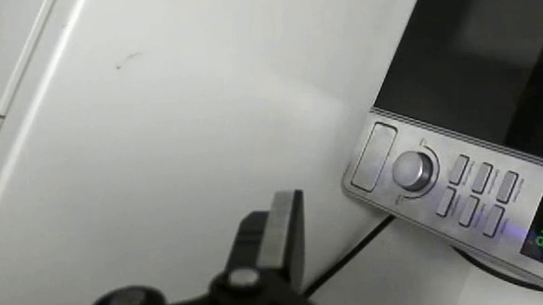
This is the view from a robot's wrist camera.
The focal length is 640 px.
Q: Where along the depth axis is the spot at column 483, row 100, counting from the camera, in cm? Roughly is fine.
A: Looks like 49 centimeters.
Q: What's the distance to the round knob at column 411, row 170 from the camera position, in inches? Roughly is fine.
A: 20 inches.
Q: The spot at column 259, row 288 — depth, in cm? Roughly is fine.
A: 11 centimeters, roughly.
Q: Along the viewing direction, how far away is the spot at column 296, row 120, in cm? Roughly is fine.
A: 53 centimeters, roughly.
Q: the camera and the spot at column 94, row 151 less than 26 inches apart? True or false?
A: True.
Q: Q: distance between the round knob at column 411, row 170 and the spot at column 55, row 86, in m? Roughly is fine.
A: About 0.27 meters, straight-line.
